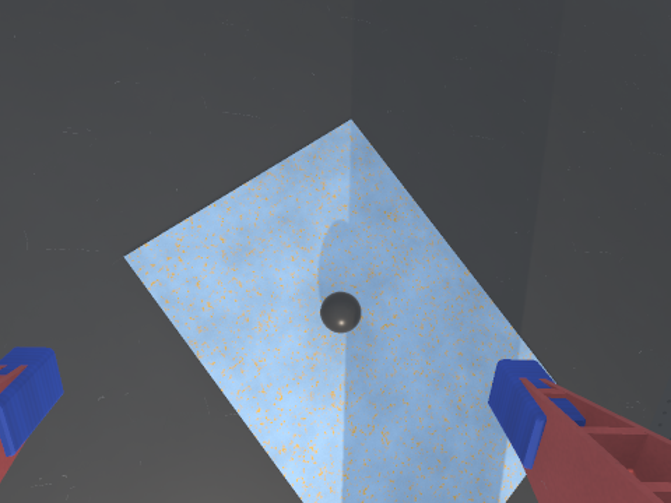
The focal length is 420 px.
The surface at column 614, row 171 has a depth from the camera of 0.665 metres.
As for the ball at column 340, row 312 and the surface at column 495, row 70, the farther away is the surface at column 495, row 70.
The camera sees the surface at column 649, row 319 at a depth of 0.608 metres.
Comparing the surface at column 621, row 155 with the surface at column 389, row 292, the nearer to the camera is the surface at column 389, row 292.
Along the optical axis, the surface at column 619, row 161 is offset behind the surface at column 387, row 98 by 0.117 metres.
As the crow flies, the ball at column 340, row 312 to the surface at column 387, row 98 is 0.306 metres.
